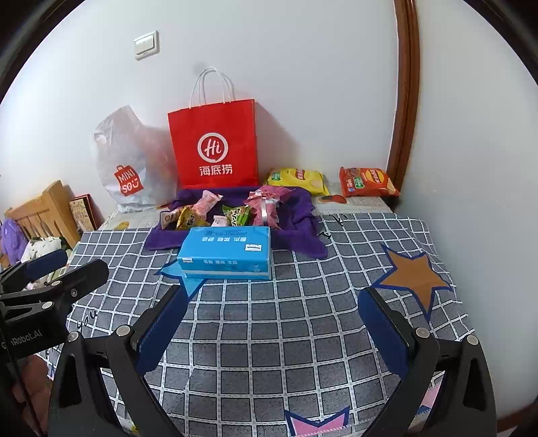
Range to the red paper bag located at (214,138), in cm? 48.9 cm
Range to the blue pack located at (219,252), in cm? 32.7 cm
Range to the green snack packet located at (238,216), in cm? 43.3 cm
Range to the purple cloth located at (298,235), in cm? 39.5 cm
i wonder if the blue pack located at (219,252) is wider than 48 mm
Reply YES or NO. YES
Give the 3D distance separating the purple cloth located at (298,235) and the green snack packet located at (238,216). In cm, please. 13.3 cm
